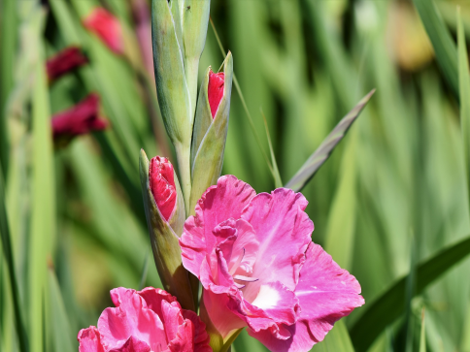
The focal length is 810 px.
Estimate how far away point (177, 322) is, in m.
0.362
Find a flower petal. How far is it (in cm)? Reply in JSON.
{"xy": [316, 304], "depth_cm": 37.8}
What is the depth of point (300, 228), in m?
0.372
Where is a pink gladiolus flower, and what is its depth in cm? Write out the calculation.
Pixel: (264, 268)
Edges: (202, 198), (326, 334)
Apparent size = √((326 - 202)² + (334 - 198)²) = 184 px
True size ≈ 8.5 cm
Distance from the camera = focal length · true size / apparent size = 810 · 8.5 / 184 = 37.4 cm
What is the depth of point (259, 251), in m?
0.381
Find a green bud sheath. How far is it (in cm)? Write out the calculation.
Pixel: (167, 237)
Edges: (144, 151), (186, 308)
Apparent size = √((186 - 144)² + (308 - 151)²) = 163 px
True size ≈ 7.6 cm
Distance from the camera = focal length · true size / apparent size = 810 · 7.6 / 163 = 37.8 cm
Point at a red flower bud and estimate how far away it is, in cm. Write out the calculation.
Pixel: (162, 185)
Edges: (158, 156), (168, 219)
Apparent size = √((168 - 158)² + (219 - 156)²) = 64 px
True size ≈ 2.9 cm
Distance from the camera = focal length · true size / apparent size = 810 · 2.9 / 64 = 36.7 cm
